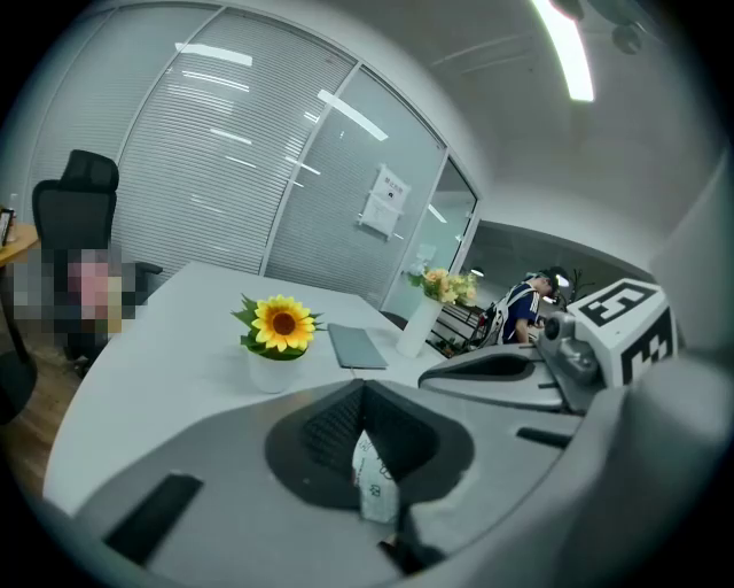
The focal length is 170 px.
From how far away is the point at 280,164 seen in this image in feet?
2.696

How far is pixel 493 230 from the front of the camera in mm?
2273

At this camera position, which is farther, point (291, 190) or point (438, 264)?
point (438, 264)

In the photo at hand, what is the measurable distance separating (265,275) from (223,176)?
0.646m

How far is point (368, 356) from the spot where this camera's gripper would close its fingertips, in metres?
0.420

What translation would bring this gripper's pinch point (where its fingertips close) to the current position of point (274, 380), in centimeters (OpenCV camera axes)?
(-16.3, 9.4, 14.5)

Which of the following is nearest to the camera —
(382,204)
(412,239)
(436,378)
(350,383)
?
(350,383)

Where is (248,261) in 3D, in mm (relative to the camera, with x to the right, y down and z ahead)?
(-729, -198, 940)

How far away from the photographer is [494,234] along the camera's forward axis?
2370mm

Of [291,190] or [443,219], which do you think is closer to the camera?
[291,190]

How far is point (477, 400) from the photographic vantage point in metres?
0.091

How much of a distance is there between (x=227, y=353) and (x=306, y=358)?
0.185 m

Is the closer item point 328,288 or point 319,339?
point 319,339

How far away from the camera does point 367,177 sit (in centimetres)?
114.0

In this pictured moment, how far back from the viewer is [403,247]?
157.7cm

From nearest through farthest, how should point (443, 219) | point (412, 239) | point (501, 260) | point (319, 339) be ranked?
1. point (319, 339)
2. point (412, 239)
3. point (443, 219)
4. point (501, 260)

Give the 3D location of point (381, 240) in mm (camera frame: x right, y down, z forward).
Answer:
(123, -445, 1421)

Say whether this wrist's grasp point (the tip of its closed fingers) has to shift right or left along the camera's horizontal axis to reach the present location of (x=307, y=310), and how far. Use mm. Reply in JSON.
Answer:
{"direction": "left", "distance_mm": 105}

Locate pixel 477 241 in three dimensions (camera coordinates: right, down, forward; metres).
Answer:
(2.095, -0.976, 2.881)

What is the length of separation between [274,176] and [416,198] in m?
1.183

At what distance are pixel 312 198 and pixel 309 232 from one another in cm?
22.7

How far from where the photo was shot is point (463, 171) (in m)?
1.662

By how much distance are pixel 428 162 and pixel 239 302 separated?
71.69 inches

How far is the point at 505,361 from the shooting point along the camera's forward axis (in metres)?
0.123

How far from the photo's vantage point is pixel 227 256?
2.830 ft

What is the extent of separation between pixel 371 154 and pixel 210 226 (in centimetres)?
116.5

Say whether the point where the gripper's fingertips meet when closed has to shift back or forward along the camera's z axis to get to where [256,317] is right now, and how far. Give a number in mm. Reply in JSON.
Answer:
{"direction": "forward", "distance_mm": 122}
